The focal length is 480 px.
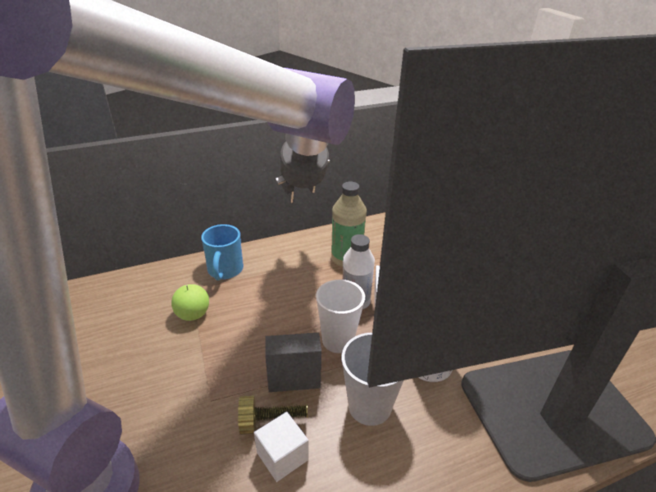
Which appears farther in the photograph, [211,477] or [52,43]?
[211,477]

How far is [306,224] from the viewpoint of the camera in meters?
1.318

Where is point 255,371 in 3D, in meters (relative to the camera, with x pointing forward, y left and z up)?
(0.724, 0.110, -0.189)

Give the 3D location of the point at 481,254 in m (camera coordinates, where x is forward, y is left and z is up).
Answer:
(0.444, -0.143, -0.008)

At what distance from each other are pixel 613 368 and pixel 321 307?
381mm

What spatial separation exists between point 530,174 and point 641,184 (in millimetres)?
128

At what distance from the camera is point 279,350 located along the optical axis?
0.650 meters

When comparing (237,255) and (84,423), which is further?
(237,255)

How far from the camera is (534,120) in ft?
1.206

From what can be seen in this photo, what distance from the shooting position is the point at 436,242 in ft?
1.376

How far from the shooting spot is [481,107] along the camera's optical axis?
34.9cm

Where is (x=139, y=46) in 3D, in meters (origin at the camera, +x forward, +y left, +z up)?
(0.393, 0.155, 0.164)

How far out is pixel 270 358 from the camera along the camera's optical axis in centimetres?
64.9

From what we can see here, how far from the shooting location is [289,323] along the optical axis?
2.634 feet

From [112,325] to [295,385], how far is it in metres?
0.334

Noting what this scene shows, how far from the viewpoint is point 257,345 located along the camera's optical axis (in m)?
0.764

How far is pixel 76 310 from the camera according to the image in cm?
81.9

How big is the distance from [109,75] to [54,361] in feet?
0.837

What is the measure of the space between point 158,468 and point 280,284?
36.9 centimetres

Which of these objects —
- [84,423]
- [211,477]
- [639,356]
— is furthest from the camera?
[639,356]

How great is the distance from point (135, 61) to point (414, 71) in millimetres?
232

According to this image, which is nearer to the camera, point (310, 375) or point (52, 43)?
point (52, 43)

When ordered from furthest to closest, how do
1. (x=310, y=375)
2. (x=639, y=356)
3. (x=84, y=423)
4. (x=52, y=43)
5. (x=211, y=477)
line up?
(x=639, y=356) → (x=310, y=375) → (x=211, y=477) → (x=84, y=423) → (x=52, y=43)
